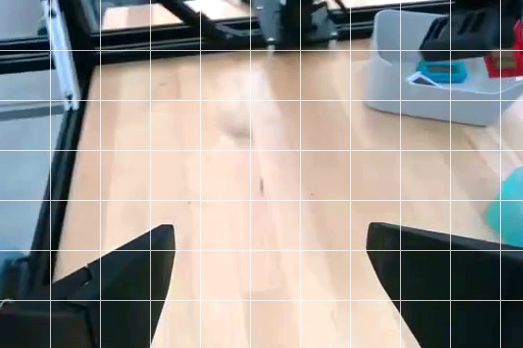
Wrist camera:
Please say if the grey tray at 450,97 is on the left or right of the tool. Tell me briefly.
Right for the grey tray at 450,97.
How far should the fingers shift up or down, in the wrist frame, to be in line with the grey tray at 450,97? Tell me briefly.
Just 0.8 cm up.
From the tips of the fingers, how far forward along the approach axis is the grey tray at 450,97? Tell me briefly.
34.2 cm more.
